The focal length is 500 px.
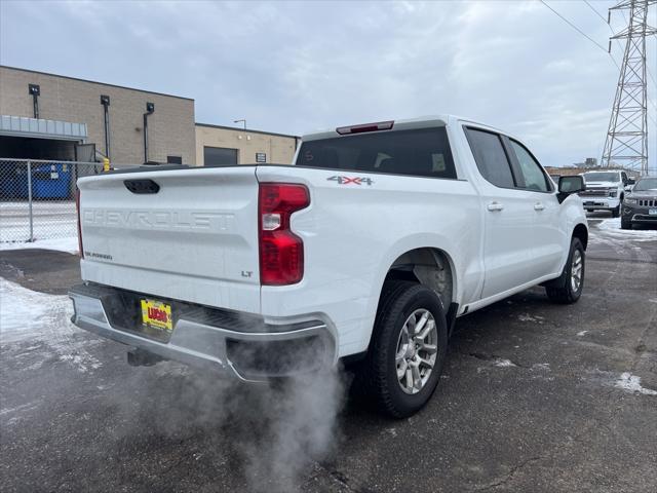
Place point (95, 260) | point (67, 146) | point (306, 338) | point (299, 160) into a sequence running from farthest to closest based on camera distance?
1. point (67, 146)
2. point (299, 160)
3. point (95, 260)
4. point (306, 338)

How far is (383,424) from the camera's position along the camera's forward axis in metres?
3.09

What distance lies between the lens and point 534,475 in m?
2.58

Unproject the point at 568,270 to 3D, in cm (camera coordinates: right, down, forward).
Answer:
(276, 28, 580)

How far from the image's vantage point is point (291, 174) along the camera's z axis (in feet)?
7.66

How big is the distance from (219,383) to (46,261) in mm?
6646

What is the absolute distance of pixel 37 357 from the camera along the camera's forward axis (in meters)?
4.31

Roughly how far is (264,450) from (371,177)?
1629 millimetres

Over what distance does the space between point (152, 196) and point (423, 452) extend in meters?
2.08

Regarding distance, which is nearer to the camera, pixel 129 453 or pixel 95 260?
pixel 129 453

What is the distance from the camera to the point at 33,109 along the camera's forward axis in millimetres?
27844

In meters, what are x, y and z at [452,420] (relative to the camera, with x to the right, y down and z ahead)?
(0.77, 1.09, 3.15)

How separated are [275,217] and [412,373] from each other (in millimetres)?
1481

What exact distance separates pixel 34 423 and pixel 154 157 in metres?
32.9

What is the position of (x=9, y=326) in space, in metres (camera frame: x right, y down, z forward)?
(-3.25, 0.81, 5.14)

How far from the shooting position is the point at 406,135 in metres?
4.08

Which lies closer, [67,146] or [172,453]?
[172,453]

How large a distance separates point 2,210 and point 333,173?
1782 cm

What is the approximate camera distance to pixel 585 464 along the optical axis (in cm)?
266

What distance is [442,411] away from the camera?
10.8 ft

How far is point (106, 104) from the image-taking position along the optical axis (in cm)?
3069

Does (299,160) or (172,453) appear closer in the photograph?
(172,453)

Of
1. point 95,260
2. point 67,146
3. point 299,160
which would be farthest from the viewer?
point 67,146
